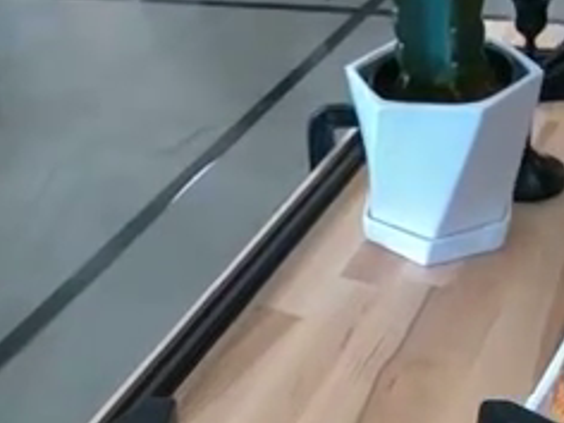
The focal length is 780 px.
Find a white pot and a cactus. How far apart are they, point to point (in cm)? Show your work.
White pot: pixel (440, 146), depth ≈ 54.6 cm
Cactus: pixel (452, 70), depth ≈ 54.0 cm
Difference across the image ≈ 5.3 cm
Depth difference = 54.6 - 54.0 = 0.6 cm
Total distance = √(difference across the image² + depth difference²) = √(5.3² + 0.6²) = 5.3 cm
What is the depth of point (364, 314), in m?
0.586
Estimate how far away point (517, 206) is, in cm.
65.1
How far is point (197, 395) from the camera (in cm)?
55.5
